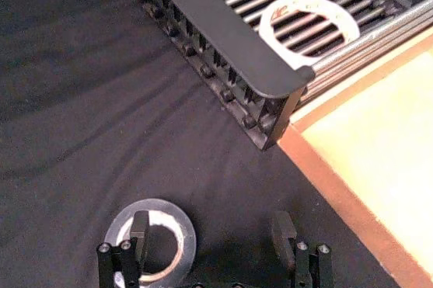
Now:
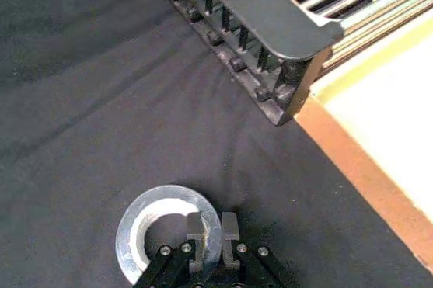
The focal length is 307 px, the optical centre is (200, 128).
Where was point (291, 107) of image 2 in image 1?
[274, 134]
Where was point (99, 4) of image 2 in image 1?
[104, 38]
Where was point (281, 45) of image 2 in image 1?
[262, 84]
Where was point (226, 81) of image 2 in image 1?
[217, 110]
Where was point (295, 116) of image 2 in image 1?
[277, 141]
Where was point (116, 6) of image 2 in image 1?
[119, 41]
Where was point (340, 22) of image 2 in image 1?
[312, 65]
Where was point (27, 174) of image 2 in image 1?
[38, 193]
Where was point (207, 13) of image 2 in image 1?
[200, 50]
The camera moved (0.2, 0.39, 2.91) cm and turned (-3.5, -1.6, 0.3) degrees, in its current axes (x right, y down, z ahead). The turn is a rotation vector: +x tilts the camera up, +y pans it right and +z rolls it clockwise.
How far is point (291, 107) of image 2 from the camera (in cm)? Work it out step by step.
Same point in image 1: (274, 134)
Lens distortion: small
Without the rotation = (274, 134) rotated by (3.5, 1.6, -0.3) degrees = (283, 115)
Disparity in x = 283 − 291 = -8 px, too small to triangulate
Depth by eye ≈ 20.1 cm
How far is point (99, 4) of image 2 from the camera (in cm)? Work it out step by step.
Same point in image 1: (104, 38)
Lens distortion: small
Without the rotation = (104, 38) rotated by (3.5, 1.6, -0.3) degrees = (111, 19)
Disparity in y = 19 − 4 = 15 px
Pixels from centre = 19 − 128 = -109 px
Depth = (focal length × move down − pixels from centre × move ahead) ÷ disparity = (307 × 0.39 − (-109) × 2.91) ÷ 15 = (119.73 − (-317.19)) ÷ 15 = 436.92 ÷ 15 = 29.1 cm
